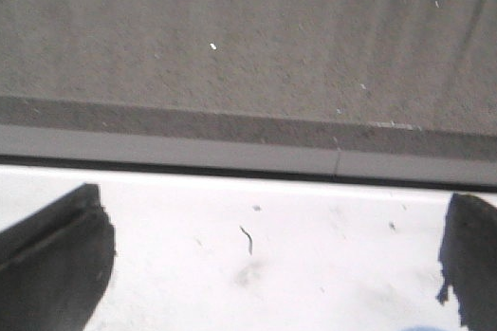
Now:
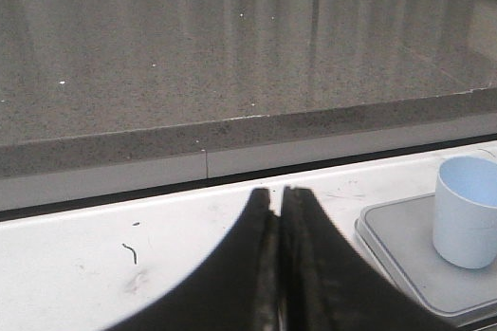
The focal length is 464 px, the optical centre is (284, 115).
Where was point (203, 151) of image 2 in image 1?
[338, 149]
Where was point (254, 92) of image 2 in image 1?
[406, 95]
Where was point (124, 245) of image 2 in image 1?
[242, 229]
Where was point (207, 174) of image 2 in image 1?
[334, 172]
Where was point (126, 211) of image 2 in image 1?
[249, 192]
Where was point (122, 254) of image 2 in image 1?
[239, 239]
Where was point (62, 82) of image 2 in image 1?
[212, 46]
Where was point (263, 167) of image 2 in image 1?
[397, 179]
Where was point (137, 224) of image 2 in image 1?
[257, 208]
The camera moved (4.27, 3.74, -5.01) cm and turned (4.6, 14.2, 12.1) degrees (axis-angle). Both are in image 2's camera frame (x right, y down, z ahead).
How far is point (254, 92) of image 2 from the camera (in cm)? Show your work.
In image 1: (406, 95)
Lens distortion: small
Without the rotation = (406, 95) rotated by (-4.6, -14.2, -12.1) degrees = (286, 120)
Shift in x = 286 - 254 = 32 px
Pixels from centre = 286 - 284 = 2 px
Depth = (focal length × move right - pixels from centre × move ahead) / shift = (464 × 4.27 - 2 × (-5.01)) / 32 = (1981.28 - (-10.02)) / 32 = 1991.3 / 32 = 62.2 cm
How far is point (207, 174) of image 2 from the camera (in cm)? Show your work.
In image 1: (334, 172)
Lens distortion: small
Without the rotation = (334, 172) rotated by (-4.6, -14.2, -12.1) degrees = (234, 211)
Shift in y = 211 - 174 = 37 px
Pixels from centre = 211 - 115 = 96 px
Depth = (focal length × move down - pixels from centre × move ahead) / shift = (464 × 3.74 - 96 × (-5.01)) / 37 = (1735.36 - (-480.96)) / 37 = 2216.32 / 37 = 59.9 cm
